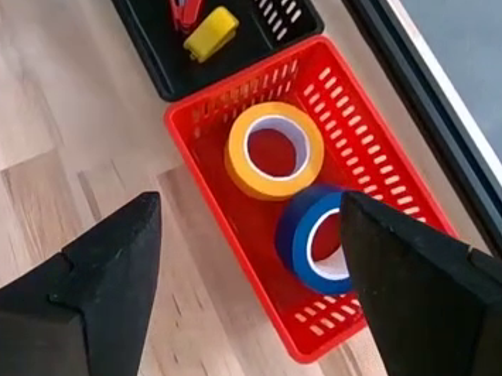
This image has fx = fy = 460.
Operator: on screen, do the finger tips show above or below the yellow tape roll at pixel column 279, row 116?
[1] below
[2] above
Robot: 1
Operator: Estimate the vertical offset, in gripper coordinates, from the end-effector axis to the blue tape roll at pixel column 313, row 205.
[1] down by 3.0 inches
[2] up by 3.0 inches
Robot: 1
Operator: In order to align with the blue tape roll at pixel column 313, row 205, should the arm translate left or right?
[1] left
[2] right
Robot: 2
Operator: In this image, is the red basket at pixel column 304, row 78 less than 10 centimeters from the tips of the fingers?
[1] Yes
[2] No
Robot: 2
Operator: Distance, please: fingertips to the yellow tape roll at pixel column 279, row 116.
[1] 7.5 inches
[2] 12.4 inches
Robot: 1
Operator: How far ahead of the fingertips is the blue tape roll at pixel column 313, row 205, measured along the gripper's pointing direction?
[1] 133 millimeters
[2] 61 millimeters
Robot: 1
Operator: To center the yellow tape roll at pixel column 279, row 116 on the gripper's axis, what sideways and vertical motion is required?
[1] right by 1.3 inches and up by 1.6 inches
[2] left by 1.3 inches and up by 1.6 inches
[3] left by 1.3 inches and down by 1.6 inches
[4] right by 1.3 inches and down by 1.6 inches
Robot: 4
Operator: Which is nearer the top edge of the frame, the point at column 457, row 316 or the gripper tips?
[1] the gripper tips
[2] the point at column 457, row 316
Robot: 1
